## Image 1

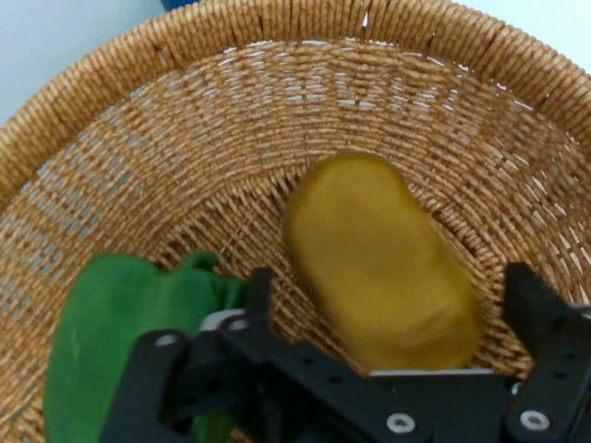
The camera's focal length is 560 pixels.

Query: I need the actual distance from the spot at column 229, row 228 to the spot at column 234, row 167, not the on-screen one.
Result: Around 1.1 in
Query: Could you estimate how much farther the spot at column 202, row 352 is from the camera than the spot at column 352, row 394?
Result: Around 1.2 in
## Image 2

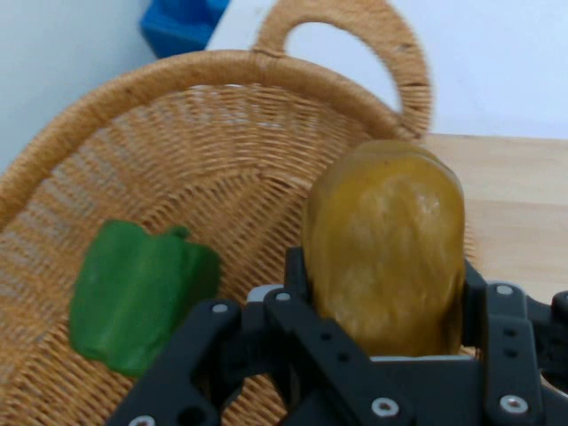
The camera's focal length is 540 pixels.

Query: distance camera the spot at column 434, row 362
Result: Around 4.7 in
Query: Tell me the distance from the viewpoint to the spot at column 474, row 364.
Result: Around 4.6 in
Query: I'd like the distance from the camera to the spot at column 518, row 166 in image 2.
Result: Around 13.2 in
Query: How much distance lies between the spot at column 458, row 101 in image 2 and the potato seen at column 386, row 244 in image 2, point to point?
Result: Around 10.8 in
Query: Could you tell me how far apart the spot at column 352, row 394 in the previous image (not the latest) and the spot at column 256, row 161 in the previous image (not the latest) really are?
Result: Around 6.6 in
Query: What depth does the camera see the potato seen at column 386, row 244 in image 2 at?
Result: Around 5.9 in
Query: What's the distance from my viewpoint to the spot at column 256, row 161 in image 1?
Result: Around 10.2 in
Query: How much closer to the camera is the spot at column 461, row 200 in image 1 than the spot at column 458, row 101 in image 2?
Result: 5.9 in
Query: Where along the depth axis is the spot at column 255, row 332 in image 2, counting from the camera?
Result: Around 5.4 in
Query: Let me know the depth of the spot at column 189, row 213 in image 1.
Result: Around 10.1 in
